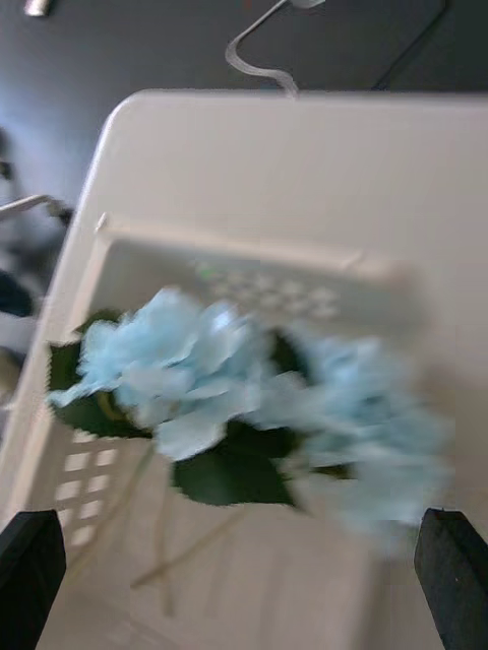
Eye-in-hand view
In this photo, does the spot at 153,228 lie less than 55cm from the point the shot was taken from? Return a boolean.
True
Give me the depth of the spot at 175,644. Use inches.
13.8in.
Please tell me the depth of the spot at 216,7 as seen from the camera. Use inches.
54.4in.
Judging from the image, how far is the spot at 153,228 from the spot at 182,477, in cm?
19.4cm.
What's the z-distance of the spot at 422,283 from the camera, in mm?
371mm.
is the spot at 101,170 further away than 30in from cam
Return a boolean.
False
